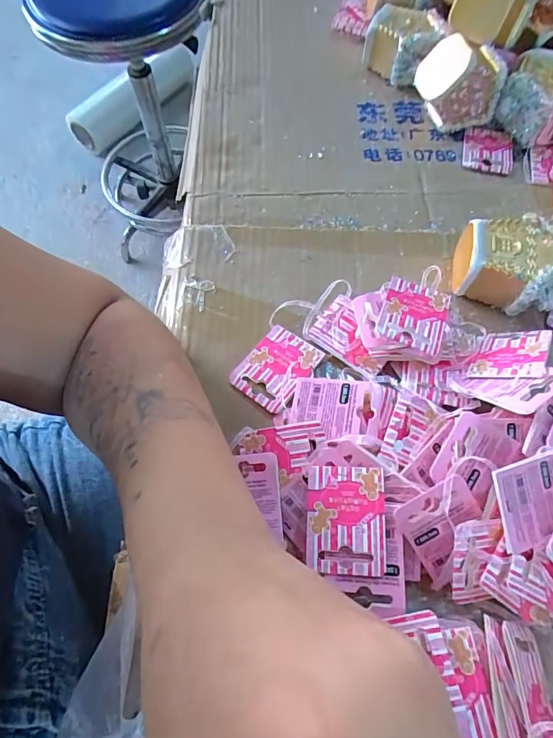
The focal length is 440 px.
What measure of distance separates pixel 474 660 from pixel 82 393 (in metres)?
0.242

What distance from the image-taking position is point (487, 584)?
0.781ft

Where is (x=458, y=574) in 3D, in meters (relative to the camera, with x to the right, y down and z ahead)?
(0.101, 0.113, 0.242)

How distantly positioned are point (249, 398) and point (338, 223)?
18.5 cm

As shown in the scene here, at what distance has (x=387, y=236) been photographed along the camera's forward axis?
0.385 meters

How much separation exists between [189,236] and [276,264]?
8.0 centimetres

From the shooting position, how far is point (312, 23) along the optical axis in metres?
0.581

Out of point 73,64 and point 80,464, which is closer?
point 80,464

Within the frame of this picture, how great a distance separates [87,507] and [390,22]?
55.7 cm

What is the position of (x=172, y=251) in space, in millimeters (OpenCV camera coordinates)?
(-90, -102, 382)

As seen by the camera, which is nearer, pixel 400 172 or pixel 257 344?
pixel 257 344

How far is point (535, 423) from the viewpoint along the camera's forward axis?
266 mm

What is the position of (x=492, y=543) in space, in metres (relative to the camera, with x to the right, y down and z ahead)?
(0.121, 0.097, 0.246)

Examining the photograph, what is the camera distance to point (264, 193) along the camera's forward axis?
404mm

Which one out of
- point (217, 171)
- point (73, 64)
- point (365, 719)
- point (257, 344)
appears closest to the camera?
point (365, 719)

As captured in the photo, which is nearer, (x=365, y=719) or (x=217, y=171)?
(x=365, y=719)

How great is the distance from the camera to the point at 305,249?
37.4 centimetres

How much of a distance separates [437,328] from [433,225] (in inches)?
5.51

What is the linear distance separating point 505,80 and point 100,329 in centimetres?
42.9

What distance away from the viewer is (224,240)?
0.372 meters

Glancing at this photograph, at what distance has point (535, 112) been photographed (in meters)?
0.408

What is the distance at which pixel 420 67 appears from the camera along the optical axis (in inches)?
16.67

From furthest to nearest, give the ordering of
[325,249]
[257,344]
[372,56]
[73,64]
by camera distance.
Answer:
[73,64]
[372,56]
[325,249]
[257,344]
